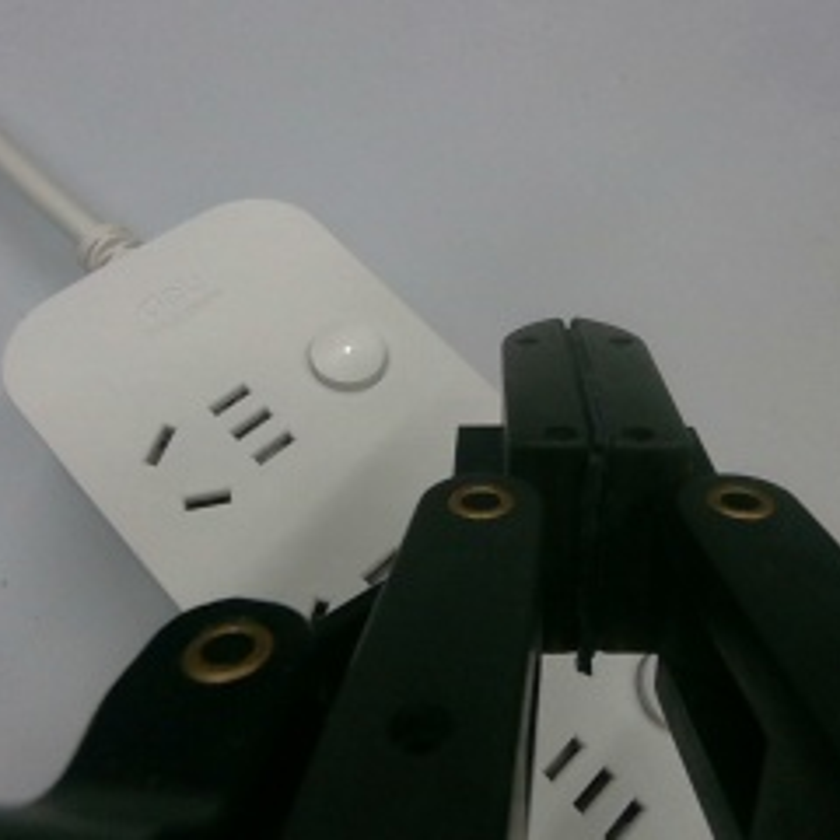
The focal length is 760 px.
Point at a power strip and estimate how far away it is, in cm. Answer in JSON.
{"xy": [246, 397], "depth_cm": 14.2}
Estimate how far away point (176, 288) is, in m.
0.15
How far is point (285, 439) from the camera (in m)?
0.14
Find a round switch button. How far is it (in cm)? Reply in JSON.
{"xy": [348, 348], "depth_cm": 14.7}
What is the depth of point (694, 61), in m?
0.26
